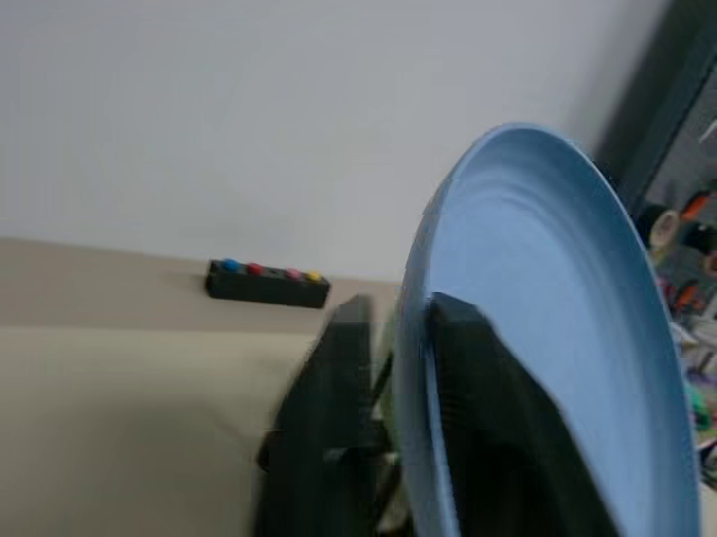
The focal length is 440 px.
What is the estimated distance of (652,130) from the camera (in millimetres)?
883

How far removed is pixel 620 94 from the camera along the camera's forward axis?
3.014 ft

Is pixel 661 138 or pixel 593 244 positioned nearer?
pixel 593 244

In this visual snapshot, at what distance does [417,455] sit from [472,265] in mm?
78

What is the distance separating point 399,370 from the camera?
0.313 feet

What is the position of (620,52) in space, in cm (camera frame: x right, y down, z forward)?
(52.6, -44.2, 87.2)

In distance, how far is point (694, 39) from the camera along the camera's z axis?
92.0cm

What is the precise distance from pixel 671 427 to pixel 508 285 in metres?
0.113

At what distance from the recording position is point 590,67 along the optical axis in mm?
861

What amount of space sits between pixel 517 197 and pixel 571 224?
4.5 centimetres

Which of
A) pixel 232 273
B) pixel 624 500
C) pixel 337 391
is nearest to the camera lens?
pixel 337 391

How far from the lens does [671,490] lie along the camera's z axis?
0.603 ft

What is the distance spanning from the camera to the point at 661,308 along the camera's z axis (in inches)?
8.35

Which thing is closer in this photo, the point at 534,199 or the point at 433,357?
the point at 433,357

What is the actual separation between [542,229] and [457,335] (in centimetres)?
13.4

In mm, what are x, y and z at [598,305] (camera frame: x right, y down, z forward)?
(115, 16, 209)

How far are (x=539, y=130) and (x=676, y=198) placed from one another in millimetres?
976

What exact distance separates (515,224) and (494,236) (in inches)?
0.76

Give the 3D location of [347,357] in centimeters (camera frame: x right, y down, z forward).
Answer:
(-0.2, 1.4, 7.4)

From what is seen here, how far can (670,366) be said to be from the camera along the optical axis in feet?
0.679

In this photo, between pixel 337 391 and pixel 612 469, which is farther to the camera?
pixel 612 469

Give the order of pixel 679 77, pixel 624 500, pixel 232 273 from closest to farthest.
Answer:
pixel 624 500, pixel 232 273, pixel 679 77

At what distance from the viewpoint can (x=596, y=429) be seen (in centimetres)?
18.6
